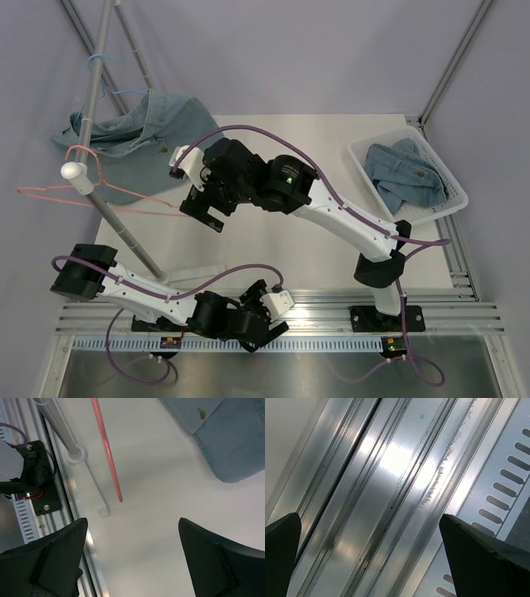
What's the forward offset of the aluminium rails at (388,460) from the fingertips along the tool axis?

57 millimetres

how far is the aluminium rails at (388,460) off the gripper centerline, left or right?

right by 11 millimetres

